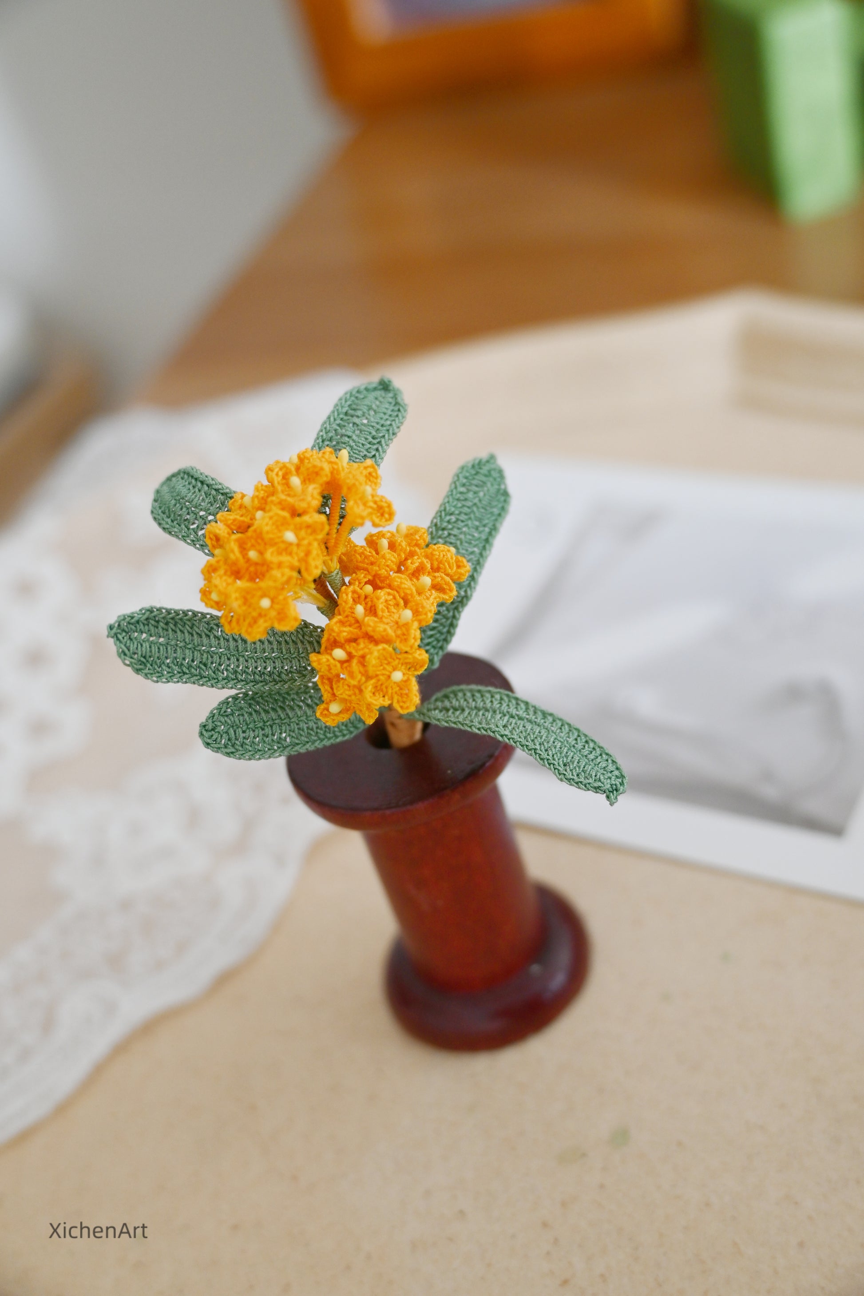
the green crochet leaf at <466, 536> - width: 7 mm
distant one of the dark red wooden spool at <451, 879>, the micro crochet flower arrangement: the dark red wooden spool
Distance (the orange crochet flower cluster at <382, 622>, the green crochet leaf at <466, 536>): 24 mm
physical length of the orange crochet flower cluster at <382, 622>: 22 mm
